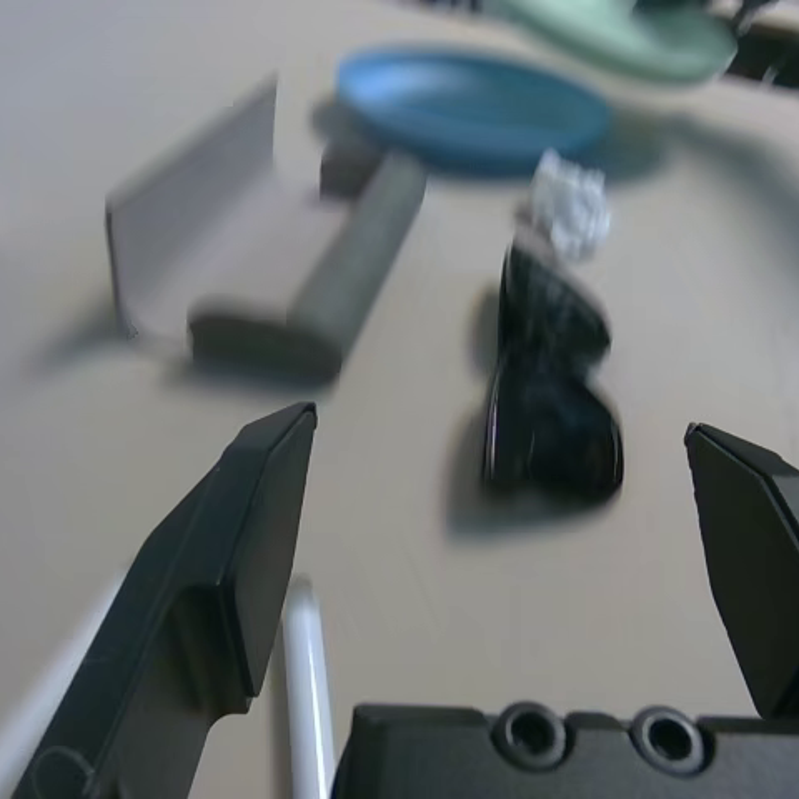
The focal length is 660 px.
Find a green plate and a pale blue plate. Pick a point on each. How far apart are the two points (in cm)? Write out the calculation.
Green plate: pixel (676, 45), depth ≈ 45.4 cm
Pale blue plate: pixel (473, 112), depth ≈ 47.5 cm
Offset across the image ≈ 14.6 cm
Depth offset = 47.5 - 45.4 = 2.1 cm
Distance = √(offset across the image² + depth offset²) = √(14.6² + 2.1²) = 14.8 cm
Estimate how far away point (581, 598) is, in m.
0.194
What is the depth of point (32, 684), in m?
0.157
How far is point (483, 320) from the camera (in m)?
0.294
